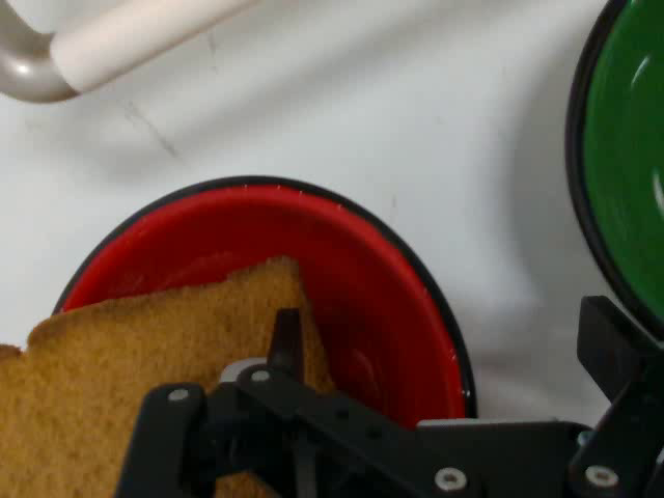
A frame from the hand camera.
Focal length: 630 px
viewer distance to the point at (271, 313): 226 millimeters
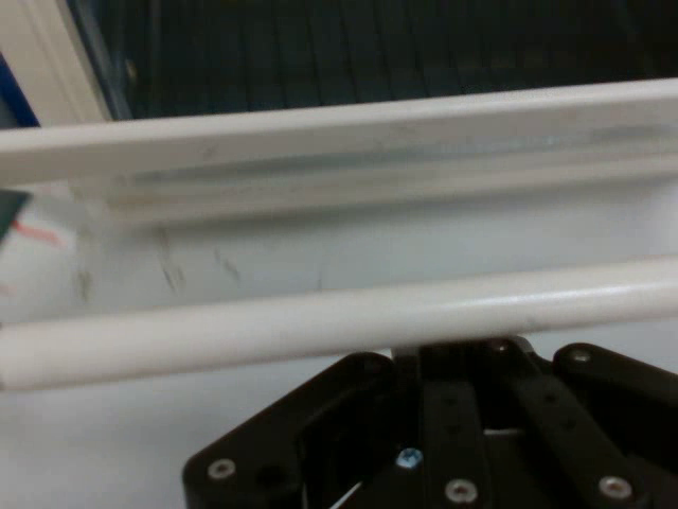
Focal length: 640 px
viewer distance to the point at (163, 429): 375 millimeters
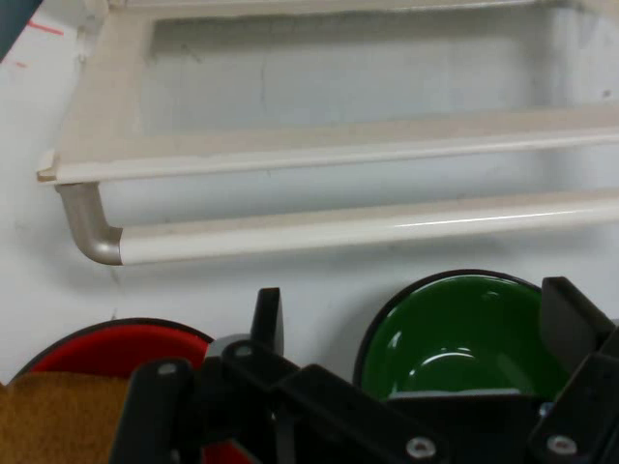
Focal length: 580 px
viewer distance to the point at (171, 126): 484 millimeters
